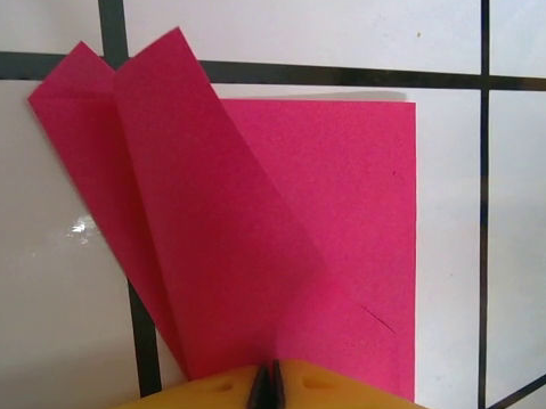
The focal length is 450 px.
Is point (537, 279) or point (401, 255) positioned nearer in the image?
point (401, 255)

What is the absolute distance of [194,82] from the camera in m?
0.08

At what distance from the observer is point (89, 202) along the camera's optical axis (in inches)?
2.77

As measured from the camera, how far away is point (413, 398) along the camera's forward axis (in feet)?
0.39

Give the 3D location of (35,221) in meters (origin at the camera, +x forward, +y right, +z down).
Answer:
(0.067, -0.036, 0.003)

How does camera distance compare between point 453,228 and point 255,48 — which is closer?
point 255,48

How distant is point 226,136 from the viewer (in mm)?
81

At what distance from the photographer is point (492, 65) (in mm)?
127

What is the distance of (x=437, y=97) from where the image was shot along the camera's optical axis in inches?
4.53

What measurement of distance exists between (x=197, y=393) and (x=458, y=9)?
0.11 metres

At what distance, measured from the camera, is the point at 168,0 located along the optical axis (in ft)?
0.25

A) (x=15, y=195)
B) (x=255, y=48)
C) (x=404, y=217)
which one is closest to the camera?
(x=15, y=195)

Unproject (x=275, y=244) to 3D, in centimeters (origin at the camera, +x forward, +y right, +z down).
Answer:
(8.9, 0.0, 0.8)

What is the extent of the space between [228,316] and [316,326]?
0.02m

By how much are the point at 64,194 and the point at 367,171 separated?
0.06 meters

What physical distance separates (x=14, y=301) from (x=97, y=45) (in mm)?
42

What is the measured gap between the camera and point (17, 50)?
6.4 cm

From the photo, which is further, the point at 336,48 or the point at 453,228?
the point at 453,228

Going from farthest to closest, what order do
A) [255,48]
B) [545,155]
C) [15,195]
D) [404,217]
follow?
1. [545,155]
2. [404,217]
3. [255,48]
4. [15,195]

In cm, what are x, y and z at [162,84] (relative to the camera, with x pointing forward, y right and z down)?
(7.5, -1.8, -2.0)

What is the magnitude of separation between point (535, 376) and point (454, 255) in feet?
0.22

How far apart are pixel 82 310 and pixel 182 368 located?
2.2 cm

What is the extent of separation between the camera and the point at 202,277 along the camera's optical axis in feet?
0.27
